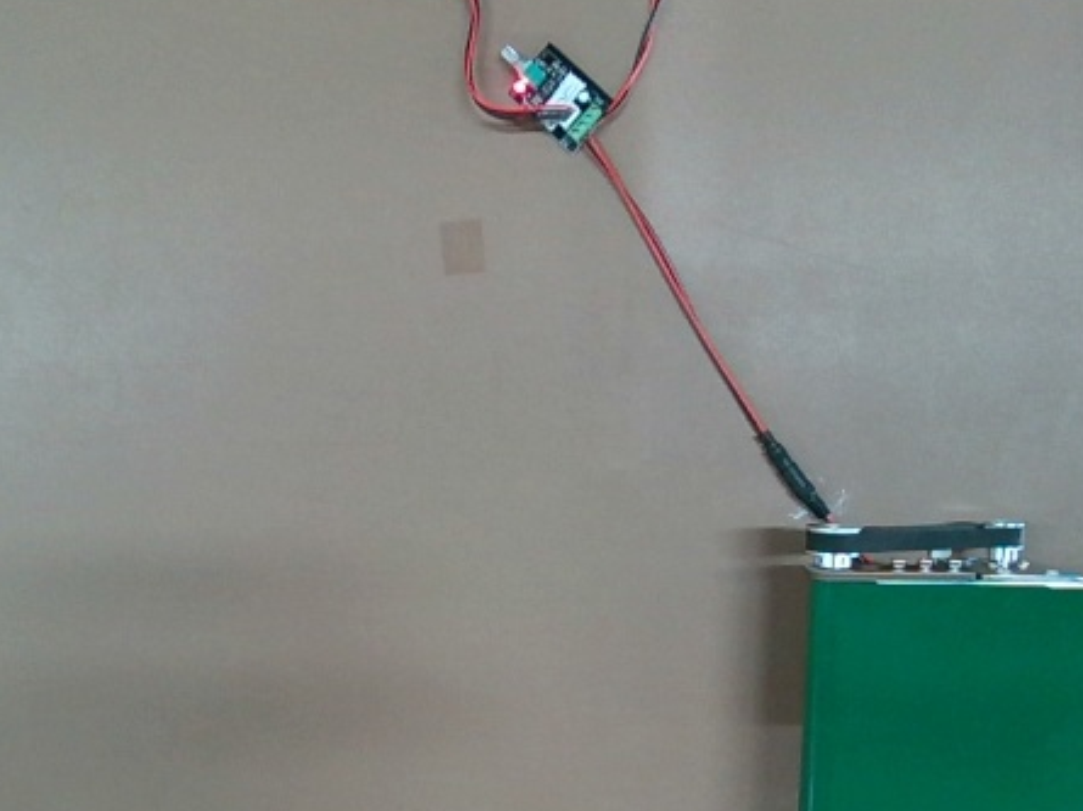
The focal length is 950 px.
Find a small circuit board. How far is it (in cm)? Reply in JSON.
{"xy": [551, 81], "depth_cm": 51.4}
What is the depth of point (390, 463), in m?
0.552
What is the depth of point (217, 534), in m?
0.562
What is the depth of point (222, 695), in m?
0.573
